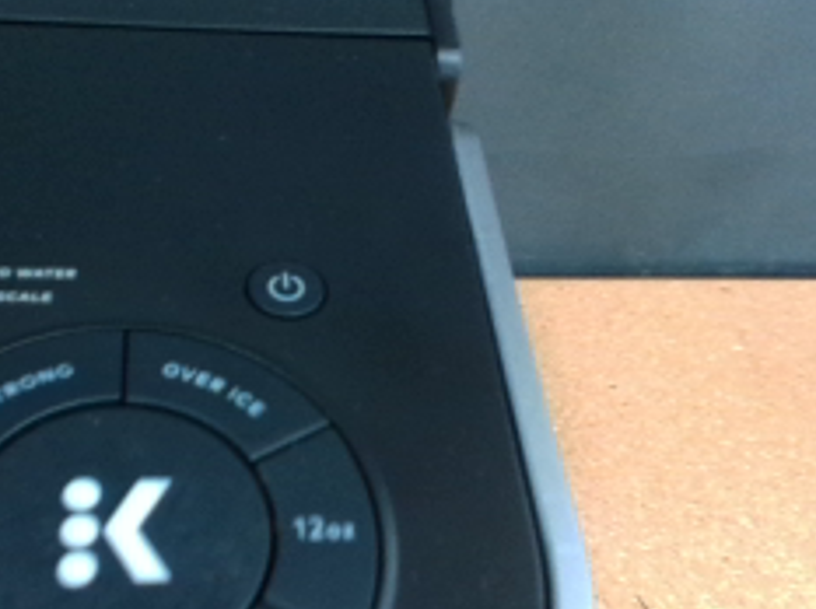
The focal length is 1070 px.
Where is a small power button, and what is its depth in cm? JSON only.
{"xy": [285, 288], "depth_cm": 15.9}
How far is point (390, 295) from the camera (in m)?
0.161
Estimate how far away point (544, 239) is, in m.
0.592
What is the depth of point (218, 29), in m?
0.197
